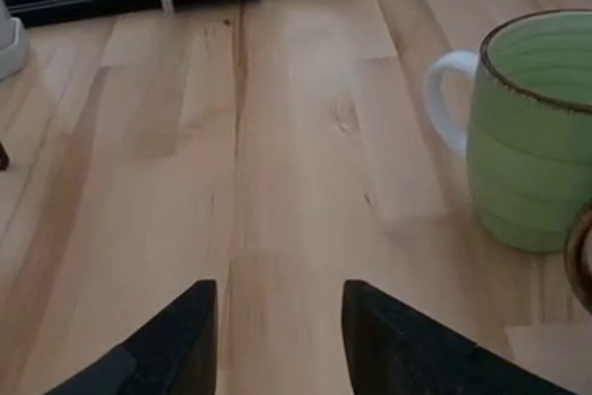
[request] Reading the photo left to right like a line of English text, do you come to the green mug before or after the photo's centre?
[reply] after
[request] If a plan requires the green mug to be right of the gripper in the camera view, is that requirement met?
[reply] yes
